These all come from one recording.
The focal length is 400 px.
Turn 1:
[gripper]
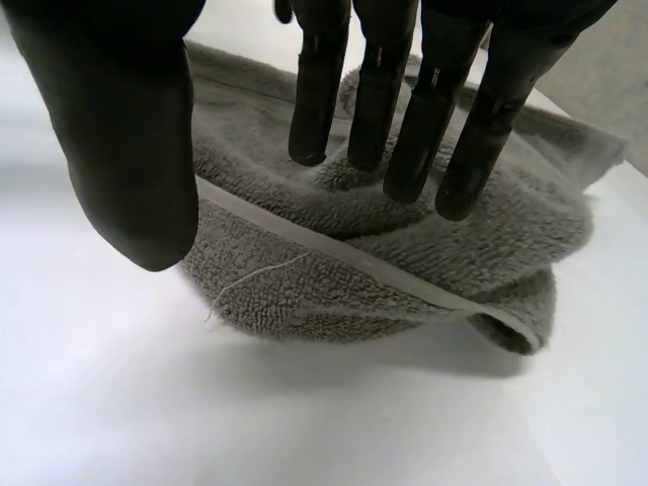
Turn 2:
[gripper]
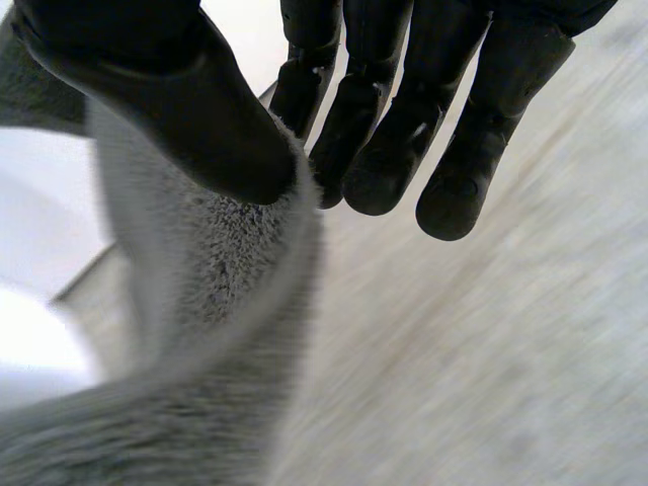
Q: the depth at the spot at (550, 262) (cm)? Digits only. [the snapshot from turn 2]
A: 56.0
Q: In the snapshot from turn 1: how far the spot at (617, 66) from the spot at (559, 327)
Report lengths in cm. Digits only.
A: 60.9
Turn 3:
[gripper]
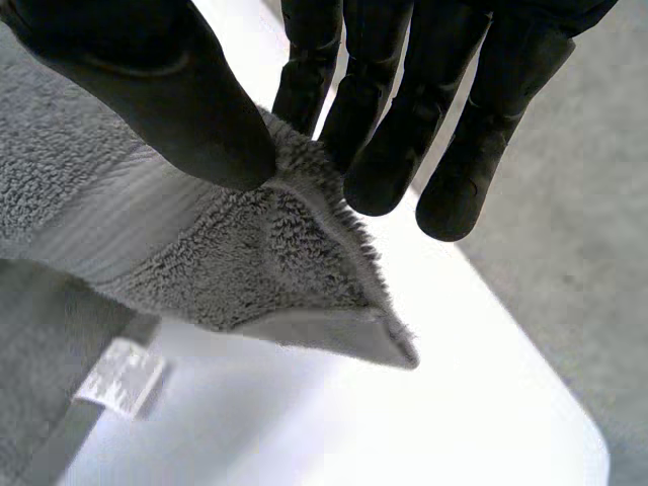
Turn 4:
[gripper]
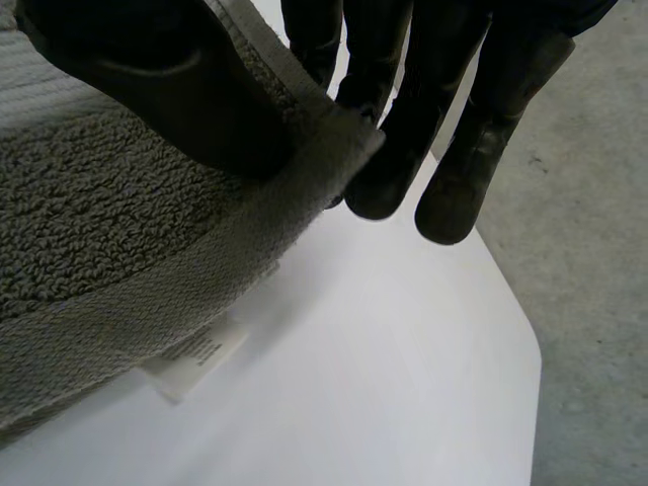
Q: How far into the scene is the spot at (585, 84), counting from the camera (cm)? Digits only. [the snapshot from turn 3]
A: 53.0
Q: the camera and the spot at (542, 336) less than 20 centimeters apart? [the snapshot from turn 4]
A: No
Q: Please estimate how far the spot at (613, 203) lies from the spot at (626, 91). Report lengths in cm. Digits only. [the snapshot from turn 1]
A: 27.6
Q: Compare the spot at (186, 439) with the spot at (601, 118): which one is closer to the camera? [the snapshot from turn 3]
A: spot at (186, 439)
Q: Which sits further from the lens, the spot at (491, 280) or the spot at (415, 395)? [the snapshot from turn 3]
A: spot at (491, 280)
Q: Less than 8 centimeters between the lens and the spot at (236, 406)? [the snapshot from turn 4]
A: No
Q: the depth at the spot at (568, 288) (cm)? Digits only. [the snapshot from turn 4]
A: 52.8
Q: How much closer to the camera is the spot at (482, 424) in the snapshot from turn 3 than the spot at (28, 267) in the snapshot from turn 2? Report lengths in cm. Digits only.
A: 28.9
